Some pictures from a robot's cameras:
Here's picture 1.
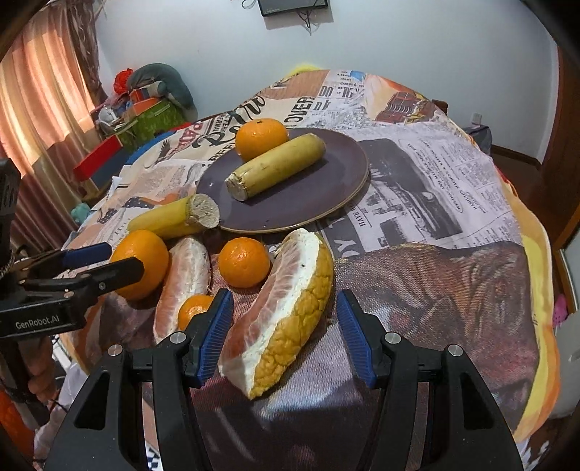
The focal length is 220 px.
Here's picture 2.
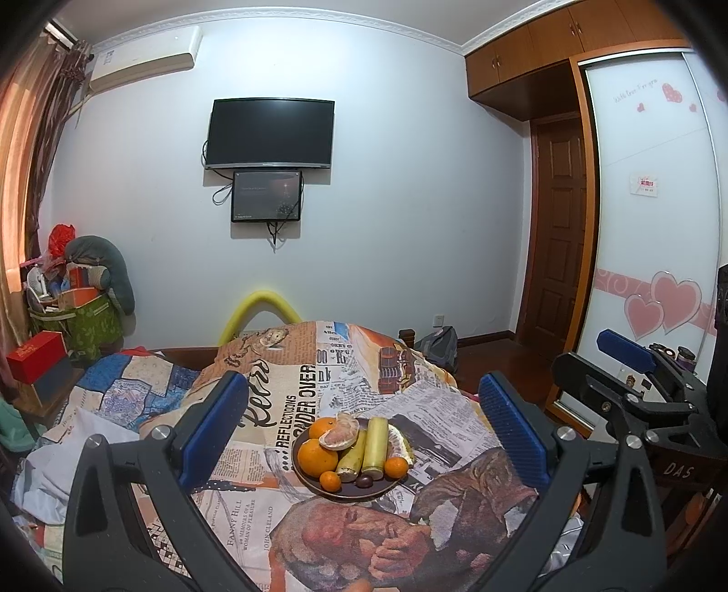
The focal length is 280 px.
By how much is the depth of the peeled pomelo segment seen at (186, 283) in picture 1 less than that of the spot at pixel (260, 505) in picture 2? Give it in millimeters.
141 mm
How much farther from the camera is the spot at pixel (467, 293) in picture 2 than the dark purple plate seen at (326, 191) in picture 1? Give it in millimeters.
1932 mm
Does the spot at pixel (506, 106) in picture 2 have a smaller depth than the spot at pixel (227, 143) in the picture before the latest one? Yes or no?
no
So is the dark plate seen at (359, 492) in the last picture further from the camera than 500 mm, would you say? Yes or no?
no
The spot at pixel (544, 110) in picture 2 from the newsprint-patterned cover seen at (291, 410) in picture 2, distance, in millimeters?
~2543 mm
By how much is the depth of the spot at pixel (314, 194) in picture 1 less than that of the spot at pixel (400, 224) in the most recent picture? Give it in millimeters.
1584 mm
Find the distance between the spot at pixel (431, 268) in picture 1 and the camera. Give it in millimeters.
~139 mm
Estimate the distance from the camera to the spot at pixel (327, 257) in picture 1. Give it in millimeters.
~134 mm
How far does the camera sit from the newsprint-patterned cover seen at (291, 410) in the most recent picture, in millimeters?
~564 mm
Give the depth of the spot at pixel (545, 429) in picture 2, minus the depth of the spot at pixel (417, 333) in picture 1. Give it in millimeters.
-43 mm
